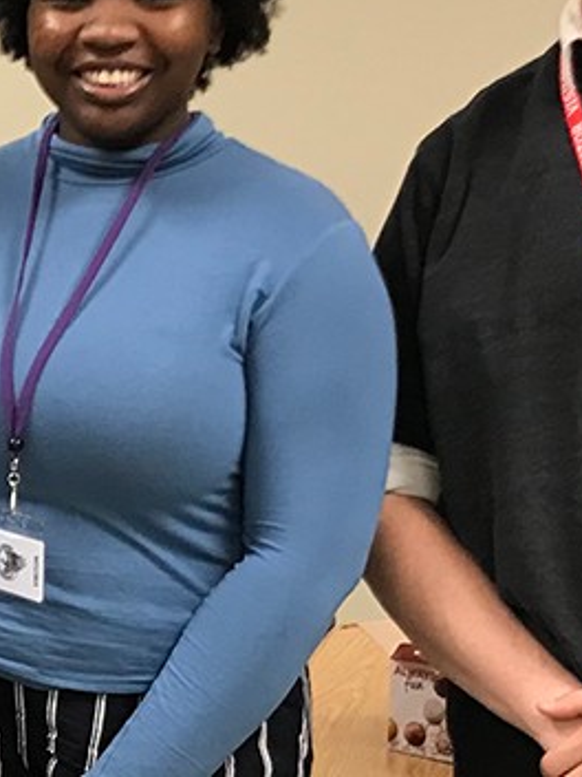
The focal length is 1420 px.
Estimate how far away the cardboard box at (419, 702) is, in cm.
209.4
